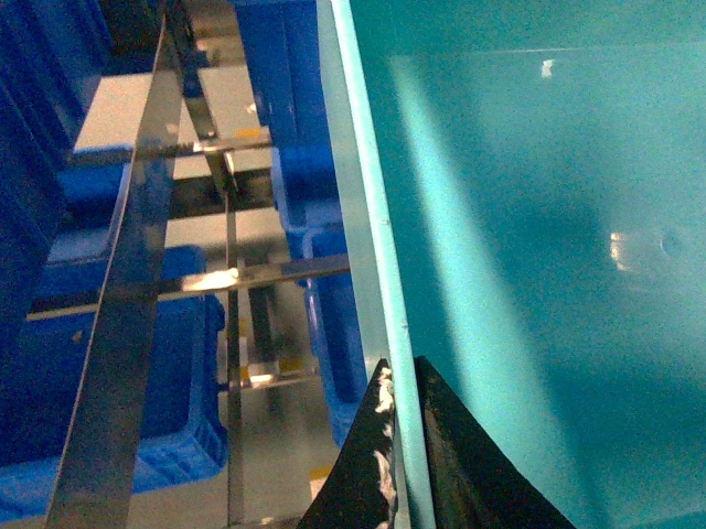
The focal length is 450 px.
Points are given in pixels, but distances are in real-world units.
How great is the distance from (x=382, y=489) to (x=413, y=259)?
0.413ft

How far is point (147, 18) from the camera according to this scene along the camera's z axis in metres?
0.643

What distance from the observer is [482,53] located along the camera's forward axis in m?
0.217

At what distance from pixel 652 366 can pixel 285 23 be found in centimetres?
38.2

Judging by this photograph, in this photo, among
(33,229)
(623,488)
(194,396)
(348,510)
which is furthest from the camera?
(194,396)

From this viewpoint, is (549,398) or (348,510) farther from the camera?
(549,398)

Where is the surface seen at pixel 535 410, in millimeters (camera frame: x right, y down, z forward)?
(68, 53, 171)

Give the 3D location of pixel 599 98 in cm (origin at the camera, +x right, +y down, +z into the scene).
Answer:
(11.9, -8.7, 21.9)

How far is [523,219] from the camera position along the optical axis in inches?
7.71

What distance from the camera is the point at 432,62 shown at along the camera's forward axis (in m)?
0.212

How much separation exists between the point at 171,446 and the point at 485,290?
0.468 meters

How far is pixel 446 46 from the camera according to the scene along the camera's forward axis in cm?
21.2

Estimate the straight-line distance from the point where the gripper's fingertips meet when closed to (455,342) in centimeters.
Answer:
8.0

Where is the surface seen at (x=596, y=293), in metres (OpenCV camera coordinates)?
(0.102, 0.009, 0.191)

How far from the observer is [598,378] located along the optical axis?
0.590ft

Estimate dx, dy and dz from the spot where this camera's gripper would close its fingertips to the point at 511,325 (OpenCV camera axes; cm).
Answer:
(5.3, -0.1, 8.0)

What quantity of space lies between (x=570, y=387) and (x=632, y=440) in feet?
0.101

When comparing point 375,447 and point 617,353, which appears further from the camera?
point 617,353

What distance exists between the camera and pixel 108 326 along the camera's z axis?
0.989 ft

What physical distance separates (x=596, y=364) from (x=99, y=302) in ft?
0.963

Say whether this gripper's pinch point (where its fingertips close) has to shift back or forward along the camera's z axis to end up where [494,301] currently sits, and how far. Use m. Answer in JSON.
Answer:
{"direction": "forward", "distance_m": 0.082}

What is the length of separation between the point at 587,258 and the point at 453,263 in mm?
62

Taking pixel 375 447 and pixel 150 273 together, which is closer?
pixel 375 447

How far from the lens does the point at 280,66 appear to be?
42.3cm

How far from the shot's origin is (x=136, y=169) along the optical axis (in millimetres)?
409

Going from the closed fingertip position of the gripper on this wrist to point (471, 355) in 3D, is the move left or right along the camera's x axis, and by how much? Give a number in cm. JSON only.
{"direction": "right", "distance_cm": 3.5}

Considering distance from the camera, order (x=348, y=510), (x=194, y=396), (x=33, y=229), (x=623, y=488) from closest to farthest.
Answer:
(x=348, y=510), (x=623, y=488), (x=33, y=229), (x=194, y=396)
